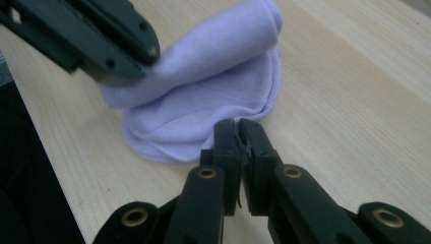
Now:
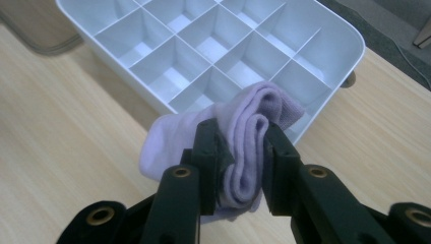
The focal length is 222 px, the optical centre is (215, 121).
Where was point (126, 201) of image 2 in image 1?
[350, 78]
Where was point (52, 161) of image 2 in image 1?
[217, 12]
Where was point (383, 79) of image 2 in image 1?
out of view
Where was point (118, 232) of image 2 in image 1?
on the gripper
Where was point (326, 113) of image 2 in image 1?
out of view
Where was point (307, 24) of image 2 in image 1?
out of view
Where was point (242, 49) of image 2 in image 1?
out of view
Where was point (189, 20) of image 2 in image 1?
out of view
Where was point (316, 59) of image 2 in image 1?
out of view
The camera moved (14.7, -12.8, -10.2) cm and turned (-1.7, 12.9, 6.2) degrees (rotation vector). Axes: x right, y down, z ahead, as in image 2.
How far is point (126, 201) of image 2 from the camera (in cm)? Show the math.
In image 1: (350, 78)
Lens distortion: small
Corrected for the turn = (350, 78) rotated by (1.7, -12.9, -6.2) degrees = (285, 65)
Disparity in x = 285 - 126 = 159 px
Pixels from centre = 285 - 215 = 70 px
Depth = (focal length × move right - pixels from centre × move ahead) / disparity = (222 × 14.7 - 70 × (-10.2)) / 159 = (3263.4 - (-714)) / 159 = 3977.4 / 159 = 25.0 cm
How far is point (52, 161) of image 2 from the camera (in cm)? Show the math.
In image 1: (217, 12)
Lens distortion: small
Corrected for the turn = (217, 12) rotated by (1.7, -12.9, -6.2) degrees = (153, 3)
Disparity in y = 3 - 161 = -158 px
Pixels from centre = 3 - 121 = -118 px
Depth = (focal length × move down - pixels from centre × move ahead) / disparity = (222 × (-12.8) - (-118) × (-10.2)) / (-158) = (-2841.6 - 1203.6) / (-158) = -4045.2 / (-158) = 25.6 cm
